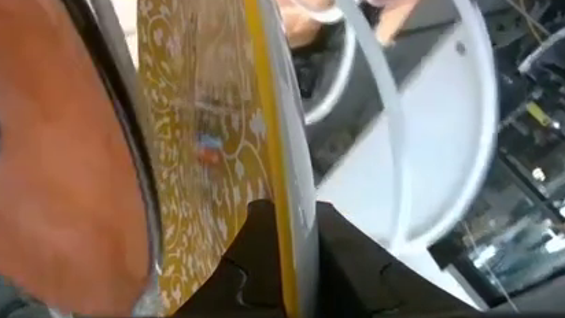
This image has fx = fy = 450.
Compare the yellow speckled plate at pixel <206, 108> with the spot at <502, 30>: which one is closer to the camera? The yellow speckled plate at pixel <206, 108>
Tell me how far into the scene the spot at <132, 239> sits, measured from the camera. 14.3 centimetres
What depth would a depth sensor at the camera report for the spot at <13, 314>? 180.7 centimetres
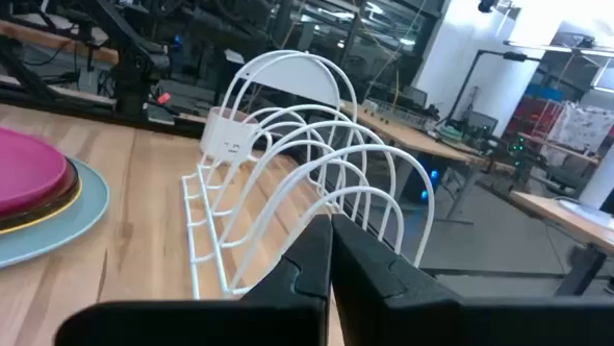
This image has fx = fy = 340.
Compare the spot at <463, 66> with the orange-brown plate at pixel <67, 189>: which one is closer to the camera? The orange-brown plate at pixel <67, 189>
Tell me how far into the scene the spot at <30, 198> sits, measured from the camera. 30.8 centimetres
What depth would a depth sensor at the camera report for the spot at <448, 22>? 468.2 centimetres
